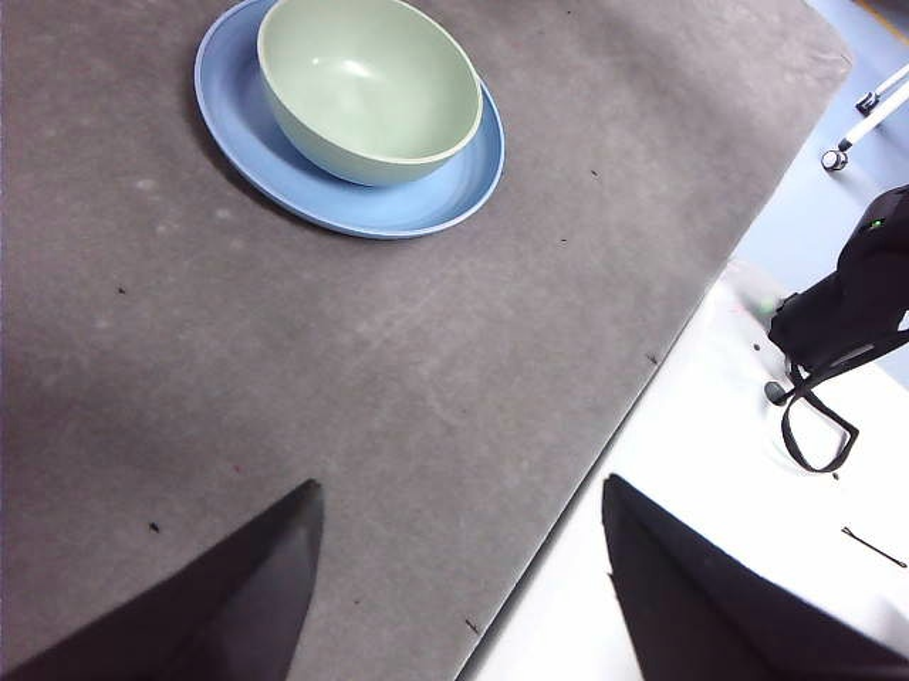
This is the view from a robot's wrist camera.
### After a forward step of 30 inches, would the gripper's fingertips sit short of the black bag seen at (852, 290)?
A: No B: Yes
A

### Which lateral direction should the black bag seen at (852, 290) be displaced in so that it is horizontally centred in the frame, the camera remaining stationary?
A: left B: right
A

### which way does the black bag seen at (852, 290) move in the image to get to the bowl seen at (371, 84), up or down?
A: down B: up
B

### In a straight line, is the plate seen at (425, 207) more than 8.4 inches from where the gripper's fingertips are?
A: No B: Yes
B

### Are the gripper's fingertips right or left of the bowl seen at (371, 84) from this viewpoint?
A: left B: right
B

### Would a 30 inches forward shift leave the gripper's fingertips beyond the bowl seen at (371, 84)?
A: Yes B: No
A

